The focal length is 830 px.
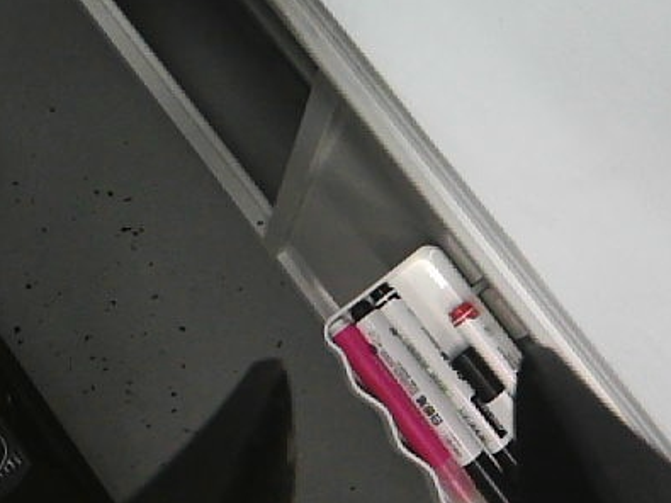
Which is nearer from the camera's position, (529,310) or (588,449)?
(588,449)

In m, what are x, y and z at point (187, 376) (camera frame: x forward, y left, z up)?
(1.144, 0.194, -0.164)

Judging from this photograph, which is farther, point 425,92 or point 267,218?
point 267,218

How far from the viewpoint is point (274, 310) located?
1190 millimetres

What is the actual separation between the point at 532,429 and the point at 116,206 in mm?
1136

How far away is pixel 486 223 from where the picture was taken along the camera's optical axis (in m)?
0.344

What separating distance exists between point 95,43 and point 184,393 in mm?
527

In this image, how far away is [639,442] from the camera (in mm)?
87

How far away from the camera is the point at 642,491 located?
0.077m

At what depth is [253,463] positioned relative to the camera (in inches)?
3.53

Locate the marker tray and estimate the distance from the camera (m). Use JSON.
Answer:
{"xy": [420, 395], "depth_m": 0.473}

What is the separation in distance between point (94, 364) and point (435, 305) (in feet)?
2.430

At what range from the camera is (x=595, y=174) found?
0.306 m

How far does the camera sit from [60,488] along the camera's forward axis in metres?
0.947

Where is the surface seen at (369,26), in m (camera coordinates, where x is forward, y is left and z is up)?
(0.343, -0.014, 0.094)

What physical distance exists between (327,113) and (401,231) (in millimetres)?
91

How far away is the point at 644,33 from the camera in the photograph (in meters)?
0.277

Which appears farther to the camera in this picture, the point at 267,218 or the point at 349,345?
the point at 267,218
